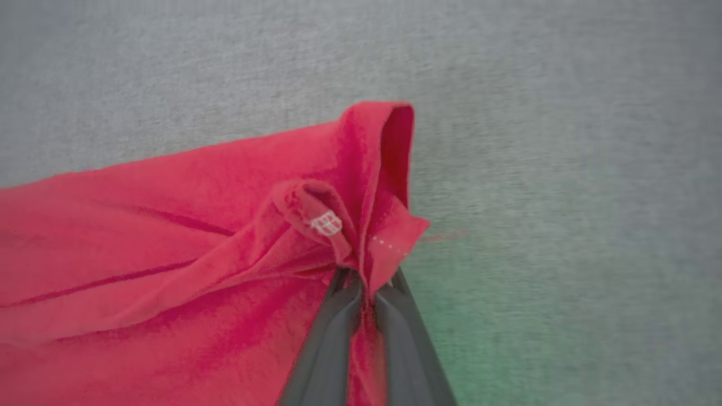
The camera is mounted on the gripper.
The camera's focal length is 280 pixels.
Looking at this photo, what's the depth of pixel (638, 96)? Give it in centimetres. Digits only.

11.4

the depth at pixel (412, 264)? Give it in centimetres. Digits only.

11.3

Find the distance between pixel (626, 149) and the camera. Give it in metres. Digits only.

0.110

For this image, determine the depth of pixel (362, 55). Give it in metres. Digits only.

0.136

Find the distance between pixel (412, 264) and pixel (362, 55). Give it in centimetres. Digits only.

10.2

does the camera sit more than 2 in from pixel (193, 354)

yes

